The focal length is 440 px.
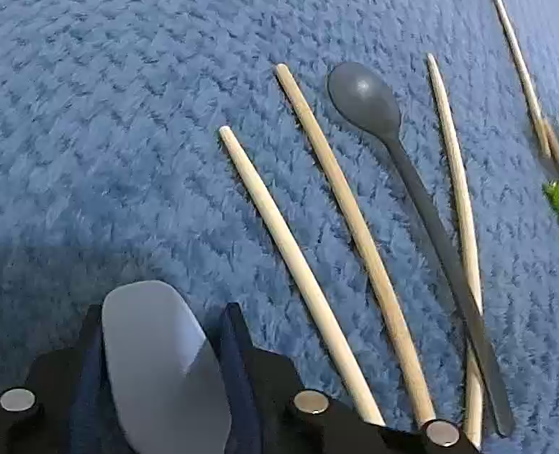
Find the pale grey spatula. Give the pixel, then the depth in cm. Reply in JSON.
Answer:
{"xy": [163, 385], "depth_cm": 10.9}

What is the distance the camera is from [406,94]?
0.213 m

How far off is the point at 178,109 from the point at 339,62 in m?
0.089

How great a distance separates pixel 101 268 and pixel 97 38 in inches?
4.65

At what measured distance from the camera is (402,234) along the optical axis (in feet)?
0.536

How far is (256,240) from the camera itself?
0.479 ft

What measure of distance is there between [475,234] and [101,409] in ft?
0.506

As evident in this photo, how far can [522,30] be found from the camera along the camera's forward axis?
1.057 feet

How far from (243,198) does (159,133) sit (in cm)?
4.1

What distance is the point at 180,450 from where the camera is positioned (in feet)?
0.335

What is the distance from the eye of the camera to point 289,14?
0.737 ft

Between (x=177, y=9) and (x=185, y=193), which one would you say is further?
(x=177, y=9)

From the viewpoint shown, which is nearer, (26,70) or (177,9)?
(26,70)

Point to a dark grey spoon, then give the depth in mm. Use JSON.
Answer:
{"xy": [372, 111], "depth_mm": 183}

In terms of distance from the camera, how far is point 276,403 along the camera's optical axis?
0.263 ft

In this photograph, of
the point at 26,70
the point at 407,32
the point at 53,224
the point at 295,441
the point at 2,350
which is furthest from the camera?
the point at 407,32

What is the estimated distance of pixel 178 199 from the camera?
0.480ft

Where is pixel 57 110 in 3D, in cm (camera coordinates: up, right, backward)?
(4.6, -8.5, -15.3)

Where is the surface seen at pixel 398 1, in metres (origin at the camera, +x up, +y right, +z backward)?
(0.150, 0.090, -0.272)
